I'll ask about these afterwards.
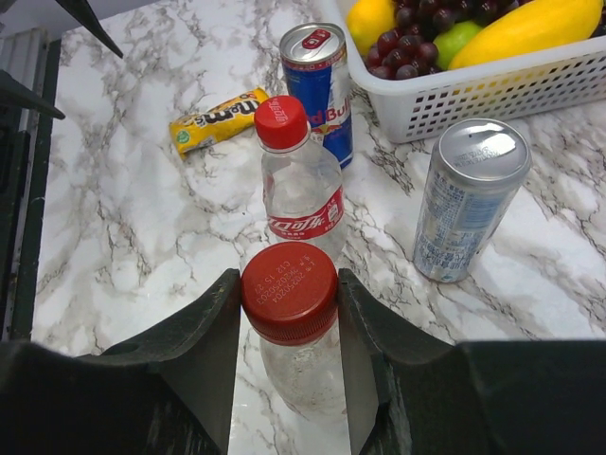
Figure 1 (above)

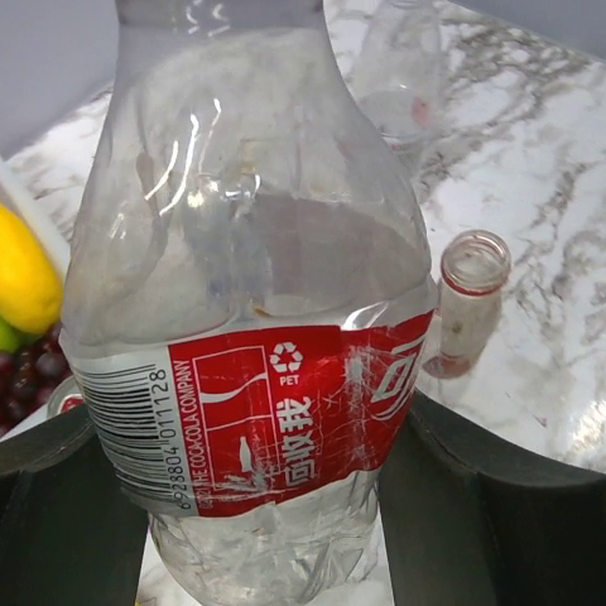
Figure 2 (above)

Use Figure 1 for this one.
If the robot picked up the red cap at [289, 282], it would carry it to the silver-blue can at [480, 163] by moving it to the right in the frame.
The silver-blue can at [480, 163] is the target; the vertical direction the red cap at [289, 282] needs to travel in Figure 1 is up.
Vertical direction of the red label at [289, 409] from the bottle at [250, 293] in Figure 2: down
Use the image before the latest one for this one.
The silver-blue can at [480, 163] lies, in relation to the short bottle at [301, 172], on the right side of it in the image.
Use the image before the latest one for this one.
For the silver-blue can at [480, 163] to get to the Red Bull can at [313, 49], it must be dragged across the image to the left.
